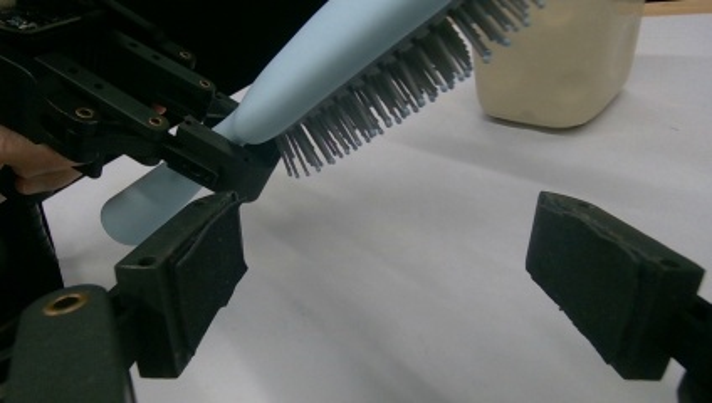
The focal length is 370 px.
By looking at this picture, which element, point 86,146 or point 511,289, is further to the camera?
point 511,289

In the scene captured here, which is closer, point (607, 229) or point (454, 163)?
point (607, 229)

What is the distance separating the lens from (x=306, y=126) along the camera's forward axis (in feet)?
0.437

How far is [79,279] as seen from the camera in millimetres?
262

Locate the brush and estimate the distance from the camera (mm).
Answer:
(370, 57), 112 mm

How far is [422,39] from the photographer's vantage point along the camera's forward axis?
11.8cm

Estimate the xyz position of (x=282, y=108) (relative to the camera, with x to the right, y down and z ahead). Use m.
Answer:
(-0.024, -0.031, 0.124)

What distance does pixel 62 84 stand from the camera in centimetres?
12.8

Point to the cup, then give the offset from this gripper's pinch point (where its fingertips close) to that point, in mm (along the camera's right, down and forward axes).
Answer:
(558, 71), offset (107, -81, 95)

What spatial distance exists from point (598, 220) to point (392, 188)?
16.6 cm

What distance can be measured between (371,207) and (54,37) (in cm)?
17.1

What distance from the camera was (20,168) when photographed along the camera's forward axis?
0.147m

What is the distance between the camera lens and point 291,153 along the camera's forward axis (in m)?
0.140

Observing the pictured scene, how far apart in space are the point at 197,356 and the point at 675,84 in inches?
13.28

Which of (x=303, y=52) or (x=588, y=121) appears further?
(x=588, y=121)

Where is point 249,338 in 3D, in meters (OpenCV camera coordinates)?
(-0.053, 0.069, 0.183)

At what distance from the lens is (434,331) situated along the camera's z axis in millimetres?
158

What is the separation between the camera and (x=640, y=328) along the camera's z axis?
0.067m

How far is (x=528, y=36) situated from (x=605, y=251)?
0.575 feet
